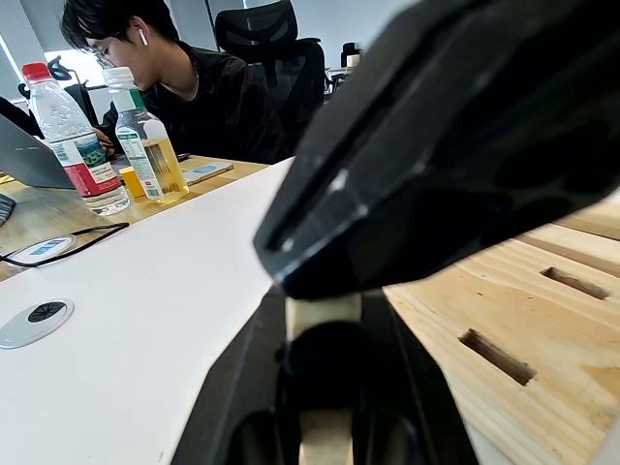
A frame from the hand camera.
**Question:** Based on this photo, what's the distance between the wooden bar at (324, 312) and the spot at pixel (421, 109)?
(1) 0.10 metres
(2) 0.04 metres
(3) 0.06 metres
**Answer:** (2)

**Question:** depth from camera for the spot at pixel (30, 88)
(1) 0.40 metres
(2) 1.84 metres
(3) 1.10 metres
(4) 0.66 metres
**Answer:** (1)

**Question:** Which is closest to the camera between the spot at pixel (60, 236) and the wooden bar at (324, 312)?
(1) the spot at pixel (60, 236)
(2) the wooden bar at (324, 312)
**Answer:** (2)

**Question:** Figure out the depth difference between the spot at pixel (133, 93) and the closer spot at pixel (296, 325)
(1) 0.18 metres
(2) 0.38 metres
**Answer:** (2)

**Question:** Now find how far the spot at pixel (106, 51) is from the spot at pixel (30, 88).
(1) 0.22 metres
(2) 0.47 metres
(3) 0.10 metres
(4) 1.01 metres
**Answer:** (2)

